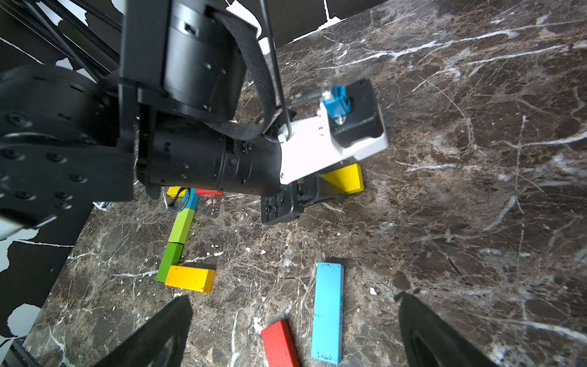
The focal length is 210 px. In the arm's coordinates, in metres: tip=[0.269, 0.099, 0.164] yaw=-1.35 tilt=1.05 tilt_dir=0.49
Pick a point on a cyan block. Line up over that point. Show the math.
Cyan block: at (327, 313)
Going straight down, the gripper lands at: (355, 312)
Offset right in the image ~ -0.027 m
Offset up in the image ~ 0.000 m
Image right, in the arm's axes = (cos(yaw), sin(yaw)) = (cos(-1.35), sin(-1.35)) = (0.219, -0.976)
Image up, in the arm's axes = (-sin(yaw), cos(yaw)) = (0.976, 0.219)
Move = offset right * image right + offset up * image up = -0.027 * (0.219, -0.976) + 0.000 * (0.976, 0.219) = (-0.006, 0.026) m
Target = tip + move = (0.269, 0.099) + (-0.006, 0.026) = (0.263, 0.125) m
Distance to move = sqrt((-0.006)**2 + 0.026**2) = 0.027 m
Lined up before moving (within 0.02 m)? 0.027 >= 0.02, so no
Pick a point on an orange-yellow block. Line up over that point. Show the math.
Orange-yellow block: at (189, 278)
Going straight down, the gripper lands at: (355, 312)
Offset right in the image ~ -0.243 m
Offset up in the image ~ 0.043 m
Image right, in the arm's axes = (cos(yaw), sin(yaw)) = (cos(-1.35), sin(-1.35)) = (0.219, -0.976)
Image up, in the arm's axes = (-sin(yaw), cos(yaw)) = (0.976, 0.219)
Move = offset right * image right + offset up * image up = -0.243 * (0.219, -0.976) + 0.043 * (0.976, 0.219) = (-0.011, 0.247) m
Target = tip + move = (0.269, 0.099) + (-0.011, 0.247) = (0.258, 0.346) m
Distance to move = sqrt((-0.011)**2 + 0.247**2) = 0.247 m
Lined up before moving (within 0.02 m)? 0.247 >= 0.02, so no
